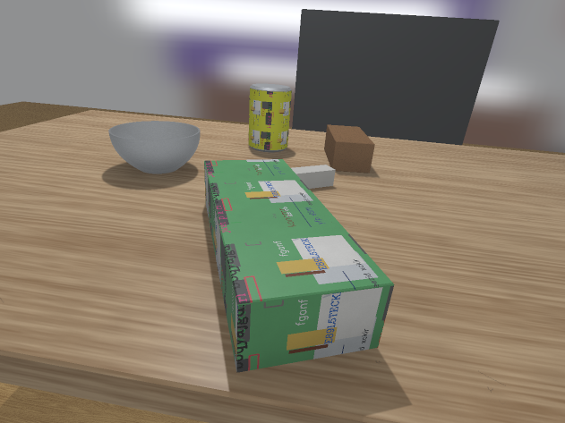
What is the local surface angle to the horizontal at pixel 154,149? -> ~80°
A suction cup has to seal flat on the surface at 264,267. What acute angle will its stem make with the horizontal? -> ~90°
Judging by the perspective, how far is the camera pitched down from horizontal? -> ~25°
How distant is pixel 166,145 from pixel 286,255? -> ~11.5 inches
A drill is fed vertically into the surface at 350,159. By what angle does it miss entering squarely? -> ~90°
